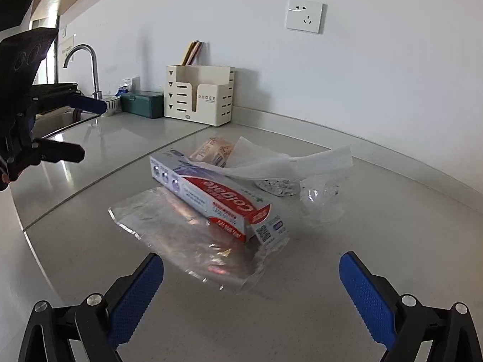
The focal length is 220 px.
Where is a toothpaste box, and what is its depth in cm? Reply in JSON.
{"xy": [234, 207], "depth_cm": 23.2}
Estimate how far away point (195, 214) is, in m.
0.277
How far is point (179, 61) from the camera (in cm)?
62.0
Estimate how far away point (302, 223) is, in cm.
28.6
